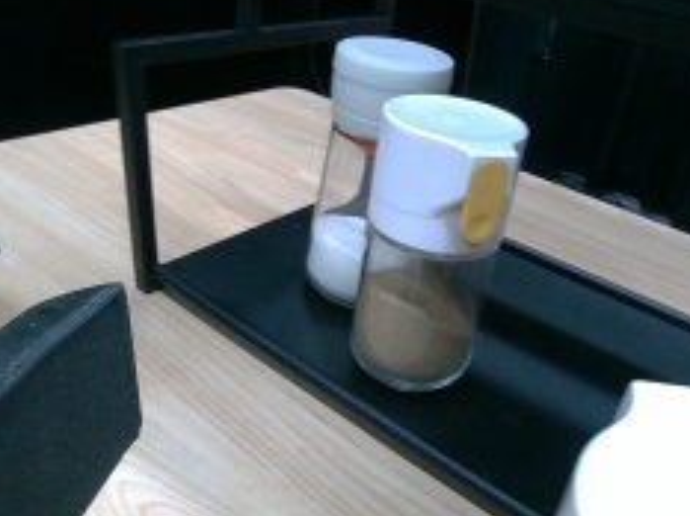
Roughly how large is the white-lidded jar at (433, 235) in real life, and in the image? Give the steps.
Actual size ≈ 13.3 cm
Edge pixels: (402, 390), (461, 99)
Apparent size = √((461 − 402)² + (390 − 99)²) = 297 px
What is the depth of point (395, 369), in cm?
29.6
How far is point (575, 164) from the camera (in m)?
2.209
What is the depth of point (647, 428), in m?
0.127
